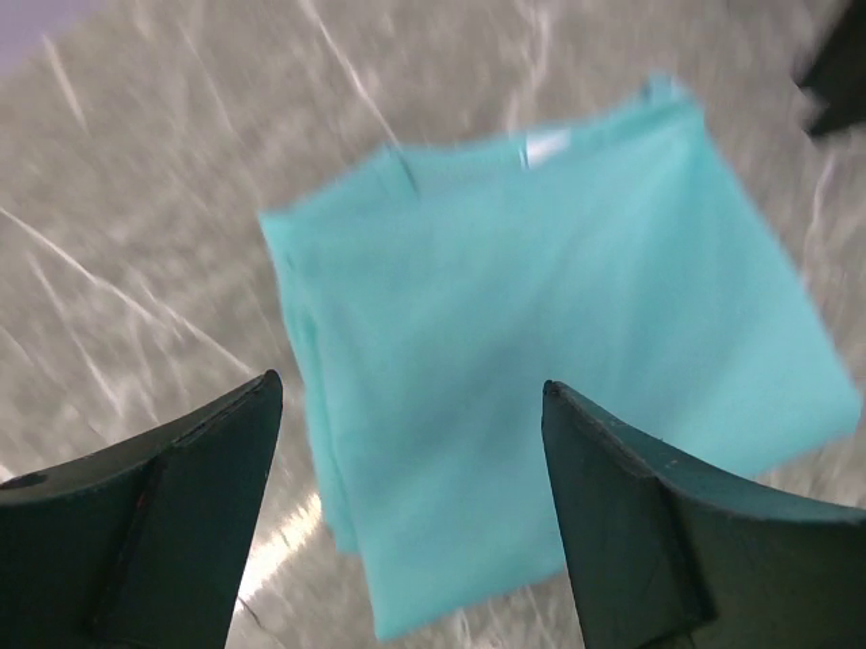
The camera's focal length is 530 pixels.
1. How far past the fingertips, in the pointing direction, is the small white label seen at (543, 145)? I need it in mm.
188 millimeters
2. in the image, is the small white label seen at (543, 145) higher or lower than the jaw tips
Higher
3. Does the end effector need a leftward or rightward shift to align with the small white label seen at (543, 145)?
Right
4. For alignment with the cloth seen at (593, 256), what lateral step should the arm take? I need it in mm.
Right 89 millimeters
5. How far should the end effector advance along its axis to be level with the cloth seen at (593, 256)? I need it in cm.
12.4 centimeters
